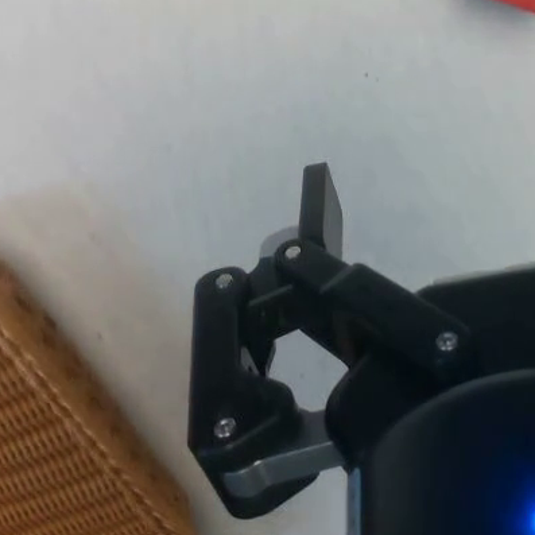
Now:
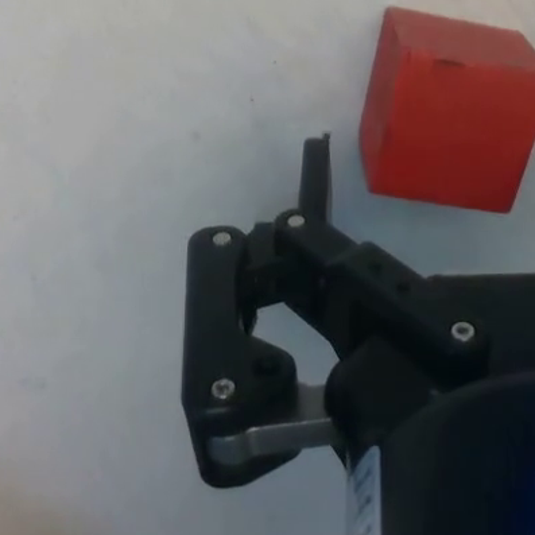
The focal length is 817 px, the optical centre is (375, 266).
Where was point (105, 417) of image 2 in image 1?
[211, 185]
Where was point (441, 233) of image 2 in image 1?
[504, 61]
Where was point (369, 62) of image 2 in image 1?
out of view
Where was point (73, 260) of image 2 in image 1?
[216, 38]
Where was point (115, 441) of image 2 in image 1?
[214, 209]
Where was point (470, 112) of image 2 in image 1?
out of view
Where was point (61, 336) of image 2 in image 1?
[192, 104]
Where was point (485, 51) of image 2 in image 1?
out of view
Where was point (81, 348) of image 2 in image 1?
[205, 118]
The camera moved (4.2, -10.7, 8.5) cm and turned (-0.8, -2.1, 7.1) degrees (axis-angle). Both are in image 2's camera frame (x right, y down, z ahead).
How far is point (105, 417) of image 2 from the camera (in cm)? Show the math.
In image 1: (211, 185)
Lens distortion: small
Corrected for the turn = (211, 185) rotated by (0.8, 2.1, -7.1) degrees = (232, 193)
Shift in y = 193 - 417 = -224 px
Pixels from centre = 193 - 266 = -73 px
Depth = (focal length * move down - pixels from centre * move ahead) / shift = (817 * (-10.7) - (-73) * 8.5) / (-224) = (-8741.9 - (-620.5)) / (-224) = -8121.4 / (-224) = 36.3 cm
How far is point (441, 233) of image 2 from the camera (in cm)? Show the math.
In image 1: (504, 61)
Lens distortion: small
Corrected for the turn = (504, 61) rotated by (0.8, 2.1, -7.1) degrees = (508, 31)
Shift in y = 31 - 233 = -202 px
Pixels from centre = 31 - 266 = -235 px
Depth = (focal length * move down - pixels from centre * move ahead) / shift = (817 * (-10.7) - (-235) * 8.5) / (-202) = (-8741.9 - (-1997.5)) / (-202) = -6744.4 / (-202) = 33.4 cm
